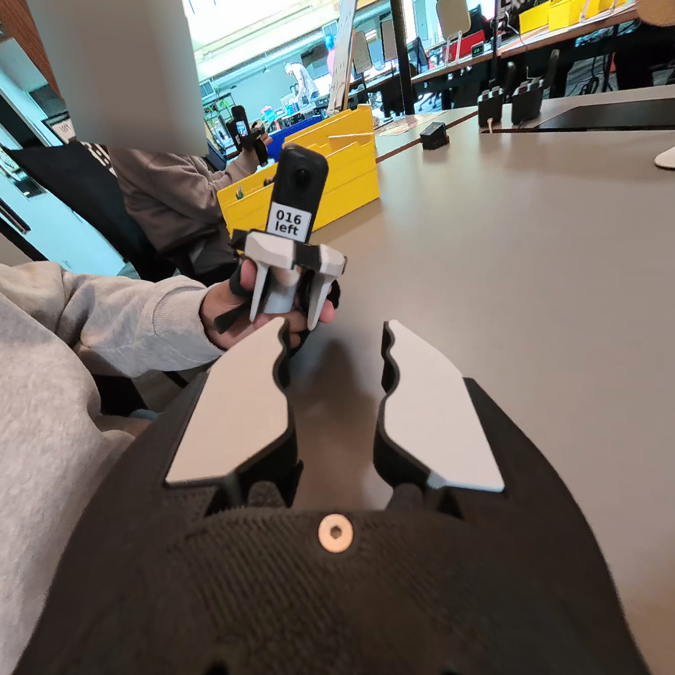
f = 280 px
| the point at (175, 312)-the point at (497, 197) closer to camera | the point at (175, 312) |
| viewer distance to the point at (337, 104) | 1062 millimeters |
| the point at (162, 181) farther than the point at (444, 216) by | 471 millimeters |
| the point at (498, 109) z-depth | 615 millimeters |
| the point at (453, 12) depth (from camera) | 1984 millimeters |
